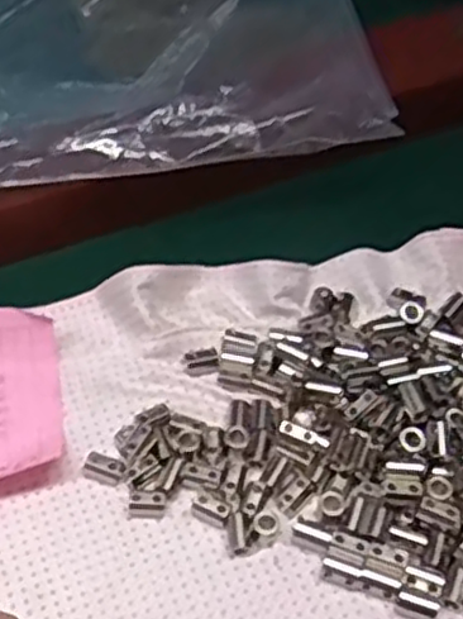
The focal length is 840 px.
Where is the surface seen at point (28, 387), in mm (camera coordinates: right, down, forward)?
(-86, 33, 349)

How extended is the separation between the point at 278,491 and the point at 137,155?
0.516ft

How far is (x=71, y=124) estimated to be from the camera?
388mm

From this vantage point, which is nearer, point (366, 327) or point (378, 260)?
point (366, 327)

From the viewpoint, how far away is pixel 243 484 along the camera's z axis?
1.081 ft

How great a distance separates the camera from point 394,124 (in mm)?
399

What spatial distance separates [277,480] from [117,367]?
0.086 m

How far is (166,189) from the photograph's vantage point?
38.6 centimetres

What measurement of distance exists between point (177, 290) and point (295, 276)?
0.053 meters

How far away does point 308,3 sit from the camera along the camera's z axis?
0.441 metres

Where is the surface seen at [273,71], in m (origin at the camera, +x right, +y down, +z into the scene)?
(0.019, -0.113, 0.409)

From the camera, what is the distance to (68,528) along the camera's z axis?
0.319 meters

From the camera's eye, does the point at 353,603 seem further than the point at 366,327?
No

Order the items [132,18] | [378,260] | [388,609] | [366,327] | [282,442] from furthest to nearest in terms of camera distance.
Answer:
[132,18]
[378,260]
[366,327]
[282,442]
[388,609]

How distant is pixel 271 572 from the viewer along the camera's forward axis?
0.314 m

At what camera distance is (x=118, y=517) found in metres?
0.323

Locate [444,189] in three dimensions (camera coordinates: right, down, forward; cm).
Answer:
(11.0, -6.2, 45.1)

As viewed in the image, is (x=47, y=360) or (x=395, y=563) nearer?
(x=395, y=563)

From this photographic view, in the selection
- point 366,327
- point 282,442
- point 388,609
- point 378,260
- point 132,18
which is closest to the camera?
point 388,609

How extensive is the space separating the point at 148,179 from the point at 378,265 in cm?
11.7

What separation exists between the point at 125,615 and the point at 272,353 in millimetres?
125

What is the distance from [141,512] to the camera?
1.057 ft

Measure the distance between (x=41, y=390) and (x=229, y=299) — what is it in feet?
0.314
